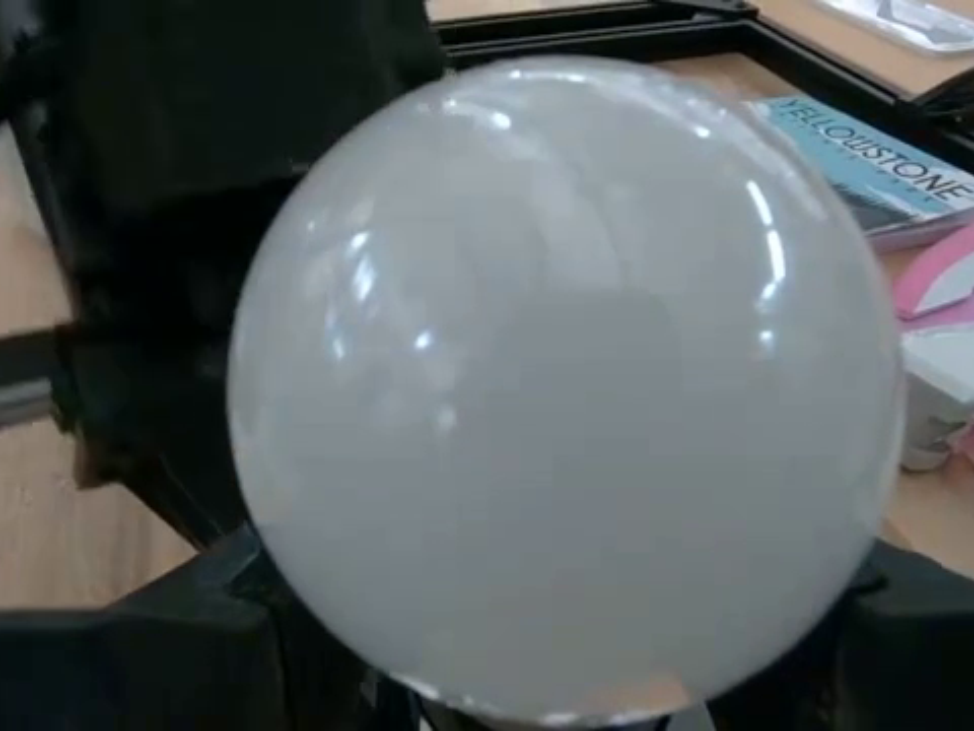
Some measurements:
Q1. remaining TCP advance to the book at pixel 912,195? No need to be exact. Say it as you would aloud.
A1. Twenty-two centimetres

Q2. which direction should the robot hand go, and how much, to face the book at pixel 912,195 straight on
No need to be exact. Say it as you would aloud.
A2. Right by twenty centimetres, up by two centimetres

